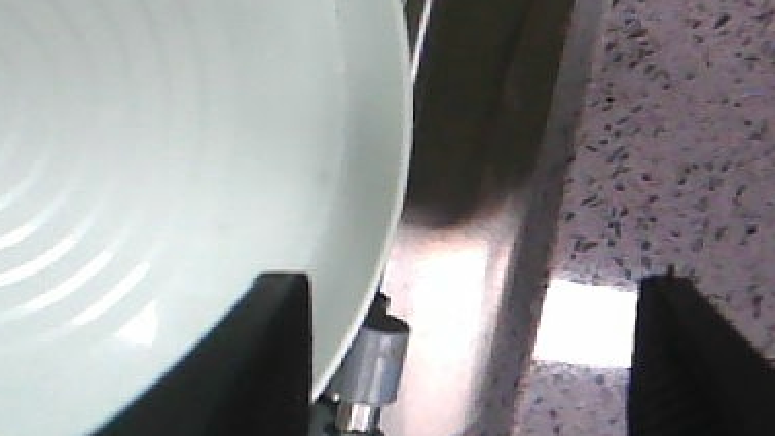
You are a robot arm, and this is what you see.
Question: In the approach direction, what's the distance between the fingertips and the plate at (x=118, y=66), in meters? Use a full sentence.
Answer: To be level with the plate at (x=118, y=66), the gripper must still advance 0.089 meters.

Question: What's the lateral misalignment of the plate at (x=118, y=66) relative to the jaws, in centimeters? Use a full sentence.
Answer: I need to move sideways to line up with the plate at (x=118, y=66), and the move is 7.1 centimeters to the left.

